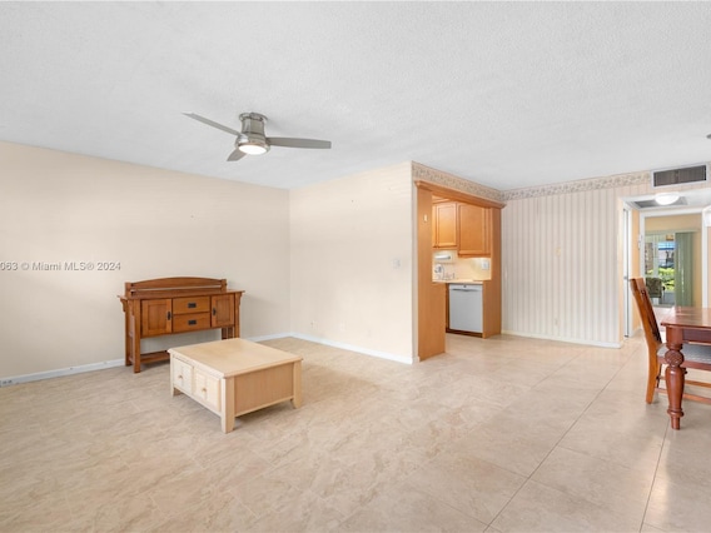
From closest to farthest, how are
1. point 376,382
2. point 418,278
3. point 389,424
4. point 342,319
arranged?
point 389,424
point 376,382
point 418,278
point 342,319

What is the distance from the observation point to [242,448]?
93.6 inches

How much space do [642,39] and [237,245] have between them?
494cm

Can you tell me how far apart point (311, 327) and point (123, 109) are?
3.76m

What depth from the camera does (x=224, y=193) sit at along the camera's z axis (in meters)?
5.30

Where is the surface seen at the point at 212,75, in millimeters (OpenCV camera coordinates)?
(-924, -1233, 2325)

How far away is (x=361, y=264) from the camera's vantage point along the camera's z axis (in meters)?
4.91

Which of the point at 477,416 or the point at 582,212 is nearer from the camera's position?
the point at 477,416

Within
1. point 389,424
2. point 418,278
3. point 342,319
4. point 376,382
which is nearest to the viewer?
point 389,424

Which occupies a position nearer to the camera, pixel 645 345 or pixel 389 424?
pixel 389 424

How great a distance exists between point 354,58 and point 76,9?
140cm

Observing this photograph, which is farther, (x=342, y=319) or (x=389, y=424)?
(x=342, y=319)

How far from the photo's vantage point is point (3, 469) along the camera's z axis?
2.16 meters

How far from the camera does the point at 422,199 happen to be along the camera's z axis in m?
4.42

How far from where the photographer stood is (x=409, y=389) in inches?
134

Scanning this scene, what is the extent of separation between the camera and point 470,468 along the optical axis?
6.87 ft

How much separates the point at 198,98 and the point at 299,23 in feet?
3.92

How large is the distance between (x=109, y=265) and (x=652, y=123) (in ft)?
18.9

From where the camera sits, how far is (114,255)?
14.3 feet

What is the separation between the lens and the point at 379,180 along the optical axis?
4605 mm

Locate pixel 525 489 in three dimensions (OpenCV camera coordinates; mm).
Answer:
(904, 1188, 1888)

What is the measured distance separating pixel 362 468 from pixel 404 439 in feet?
1.47

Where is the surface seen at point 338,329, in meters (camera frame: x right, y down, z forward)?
(-0.24, 0.92, 5.20)
